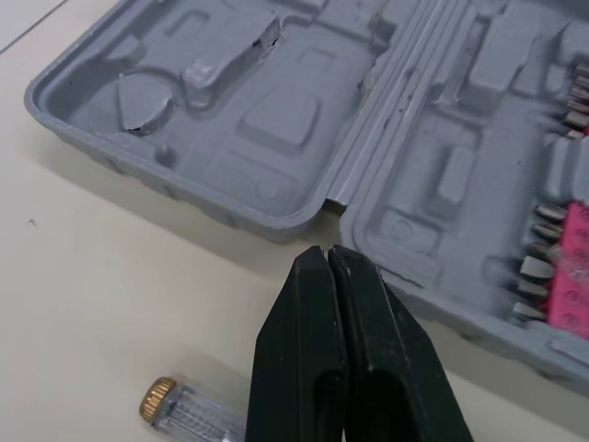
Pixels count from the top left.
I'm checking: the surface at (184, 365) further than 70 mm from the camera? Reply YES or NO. YES
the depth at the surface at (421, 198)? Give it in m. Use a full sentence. In camera coordinates, the surface at (421, 198) has a depth of 0.133 m.
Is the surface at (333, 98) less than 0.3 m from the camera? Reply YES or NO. YES
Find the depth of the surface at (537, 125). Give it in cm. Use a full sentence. In camera coordinates, the surface at (537, 125) has a depth of 14.9 cm.
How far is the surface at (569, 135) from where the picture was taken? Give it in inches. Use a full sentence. Seen from the camera, the surface at (569, 135) lies at a depth of 5.6 in.
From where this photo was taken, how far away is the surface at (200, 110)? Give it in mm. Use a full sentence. The surface at (200, 110) is at a depth of 151 mm.
